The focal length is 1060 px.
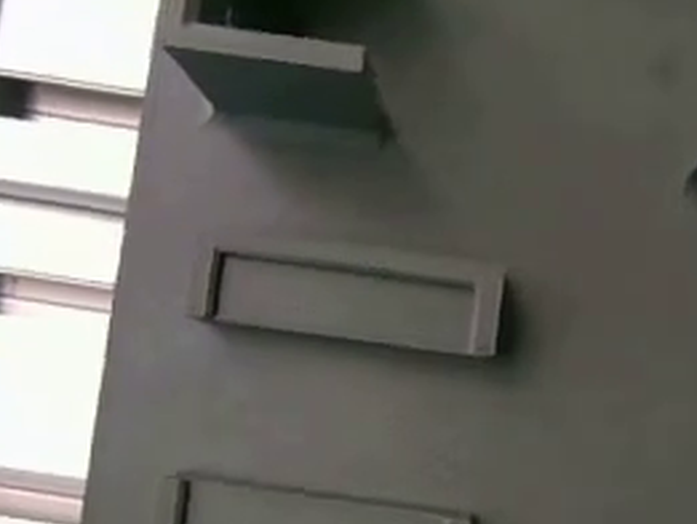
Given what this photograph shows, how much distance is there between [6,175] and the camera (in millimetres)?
227

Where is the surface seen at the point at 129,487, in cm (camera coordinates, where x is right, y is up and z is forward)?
(-4.2, -4.4, 20.9)

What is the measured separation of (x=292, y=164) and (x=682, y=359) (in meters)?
0.086

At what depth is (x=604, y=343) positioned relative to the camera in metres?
0.203

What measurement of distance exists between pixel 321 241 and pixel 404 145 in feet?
0.082

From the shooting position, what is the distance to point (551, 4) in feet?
0.699

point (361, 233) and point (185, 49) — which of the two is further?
point (361, 233)

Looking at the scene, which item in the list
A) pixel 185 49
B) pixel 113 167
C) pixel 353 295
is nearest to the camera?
pixel 185 49

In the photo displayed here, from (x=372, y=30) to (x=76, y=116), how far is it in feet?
0.209

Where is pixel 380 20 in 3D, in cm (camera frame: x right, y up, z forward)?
(0.7, 4.8, 21.7)

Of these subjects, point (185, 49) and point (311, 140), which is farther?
point (311, 140)

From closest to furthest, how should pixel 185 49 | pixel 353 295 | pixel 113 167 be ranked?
pixel 185 49 → pixel 353 295 → pixel 113 167

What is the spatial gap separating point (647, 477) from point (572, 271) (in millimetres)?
43

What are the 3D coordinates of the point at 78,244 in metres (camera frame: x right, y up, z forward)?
(-0.054, 0.003, 0.223)

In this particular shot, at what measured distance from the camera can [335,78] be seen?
0.596ft

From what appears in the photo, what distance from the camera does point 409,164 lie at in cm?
21.2

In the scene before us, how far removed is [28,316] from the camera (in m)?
0.224

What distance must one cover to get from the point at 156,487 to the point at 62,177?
0.217 feet

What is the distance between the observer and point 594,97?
0.687ft

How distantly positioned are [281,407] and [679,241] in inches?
3.32

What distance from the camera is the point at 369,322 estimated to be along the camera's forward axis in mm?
199

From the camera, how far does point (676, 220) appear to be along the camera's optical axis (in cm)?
20.4

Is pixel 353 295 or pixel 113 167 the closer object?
pixel 353 295
